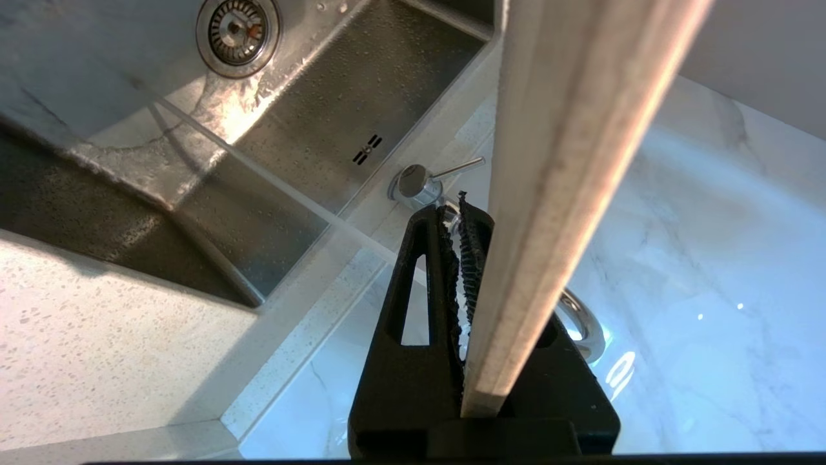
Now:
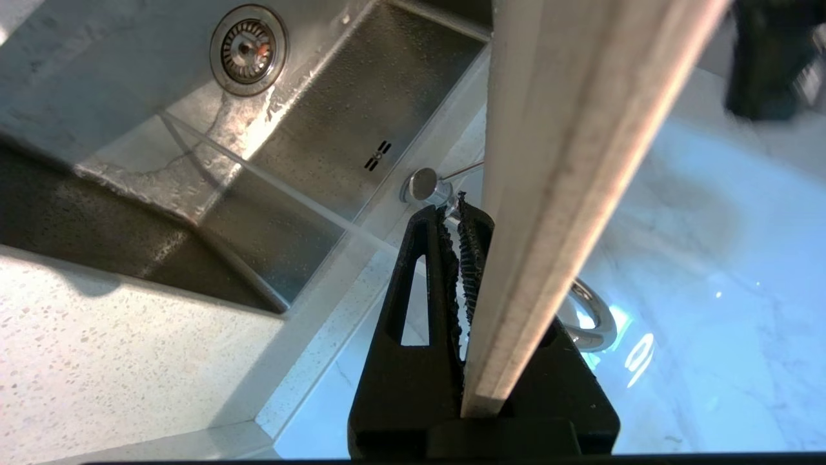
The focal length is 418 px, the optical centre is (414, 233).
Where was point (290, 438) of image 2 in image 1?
[257, 440]
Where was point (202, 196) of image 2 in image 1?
[180, 180]
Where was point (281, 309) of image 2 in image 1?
[255, 302]
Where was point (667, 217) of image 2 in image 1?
[660, 232]
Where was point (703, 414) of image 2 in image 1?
[687, 435]
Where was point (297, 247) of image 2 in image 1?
[277, 239]
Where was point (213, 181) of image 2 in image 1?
[194, 165]
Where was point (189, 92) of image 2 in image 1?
[172, 68]
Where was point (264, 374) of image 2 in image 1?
[232, 371]
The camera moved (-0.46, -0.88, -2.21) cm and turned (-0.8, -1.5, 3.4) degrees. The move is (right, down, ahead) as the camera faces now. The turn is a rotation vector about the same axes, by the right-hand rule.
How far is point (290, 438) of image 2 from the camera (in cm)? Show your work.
Match in image 1: (257, 440)
Lens distortion: small
Corrected for the turn = (257, 440) rotated by (0.8, 1.5, -3.4) degrees = (283, 439)
Shift in x = 283 - 290 = -7 px, too small to triangulate
Estimated depth: about 58.7 cm
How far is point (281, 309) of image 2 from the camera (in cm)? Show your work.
Match in image 1: (255, 302)
Lens distortion: small
Corrected for the turn = (255, 302) rotated by (0.8, 1.5, -3.4) degrees = (272, 304)
Shift in x = 272 - 281 = -9 px, too small to triangulate
Estimated depth: about 54.1 cm
